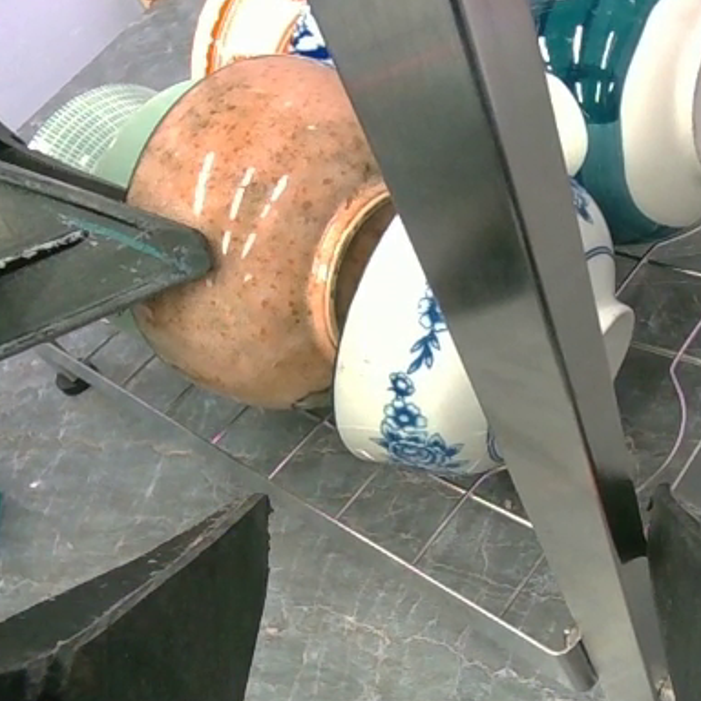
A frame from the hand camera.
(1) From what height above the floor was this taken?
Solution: 26.8 cm
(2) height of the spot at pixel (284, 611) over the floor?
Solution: 0.0 cm
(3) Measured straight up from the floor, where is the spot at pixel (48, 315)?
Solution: 14.6 cm
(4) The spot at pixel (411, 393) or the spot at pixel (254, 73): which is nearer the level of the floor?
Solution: The spot at pixel (411, 393)
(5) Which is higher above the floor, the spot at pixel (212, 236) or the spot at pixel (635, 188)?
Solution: The spot at pixel (212, 236)
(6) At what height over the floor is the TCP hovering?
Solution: 14.6 cm
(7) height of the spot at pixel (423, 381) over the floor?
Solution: 11.4 cm
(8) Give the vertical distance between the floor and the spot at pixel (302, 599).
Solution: 0.0 cm
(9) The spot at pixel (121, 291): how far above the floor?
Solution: 14.4 cm
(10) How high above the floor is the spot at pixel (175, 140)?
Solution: 16.2 cm
